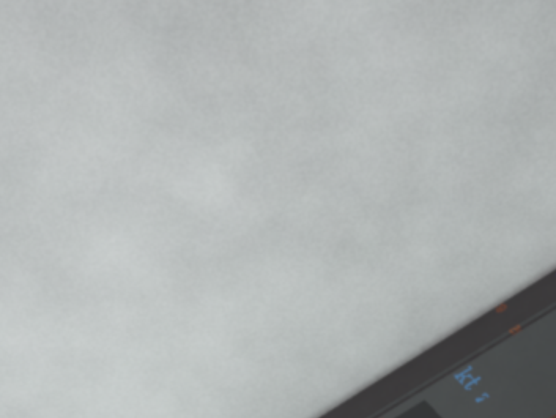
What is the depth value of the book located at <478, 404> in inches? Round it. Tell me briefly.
7 in from the camera.
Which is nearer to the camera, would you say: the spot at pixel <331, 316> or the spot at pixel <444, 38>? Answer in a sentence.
It's the spot at pixel <444, 38>.
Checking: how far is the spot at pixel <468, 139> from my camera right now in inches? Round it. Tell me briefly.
Depth: 6 in.
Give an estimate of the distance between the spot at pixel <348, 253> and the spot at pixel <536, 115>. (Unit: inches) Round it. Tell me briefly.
Approximately 2 in.
